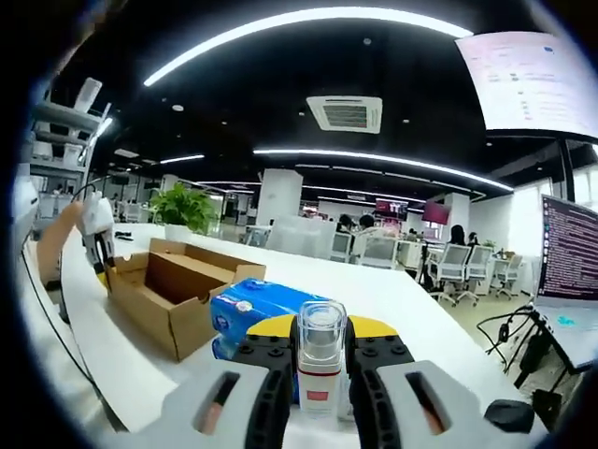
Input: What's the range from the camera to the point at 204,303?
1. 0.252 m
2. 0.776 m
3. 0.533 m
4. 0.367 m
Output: 1. 0.252 m
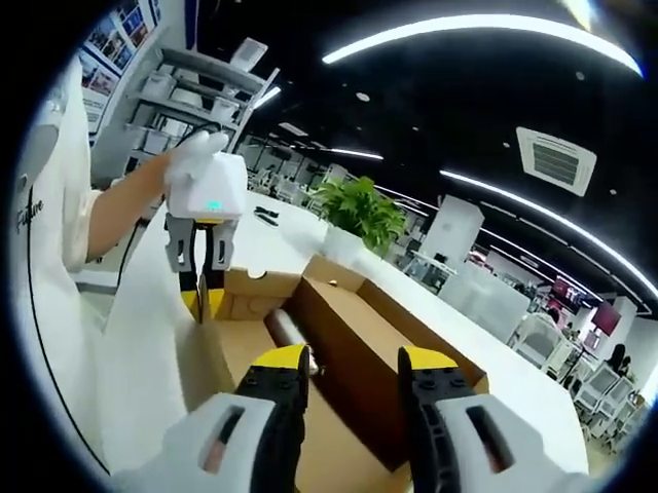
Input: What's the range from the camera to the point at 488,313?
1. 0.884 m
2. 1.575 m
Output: 1. 0.884 m
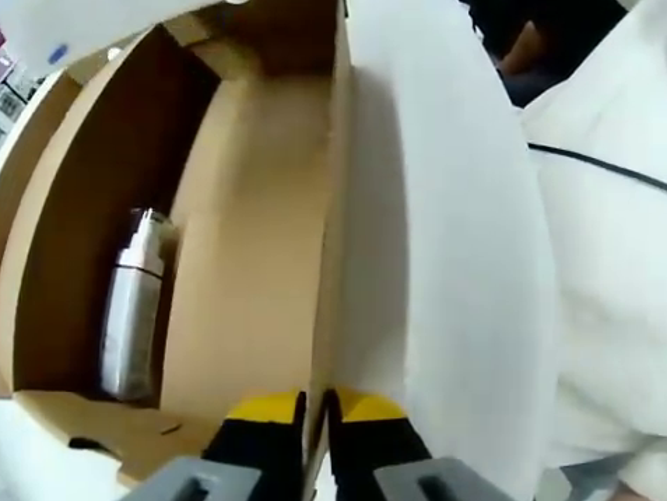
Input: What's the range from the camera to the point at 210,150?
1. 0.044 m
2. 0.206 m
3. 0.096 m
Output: 2. 0.206 m
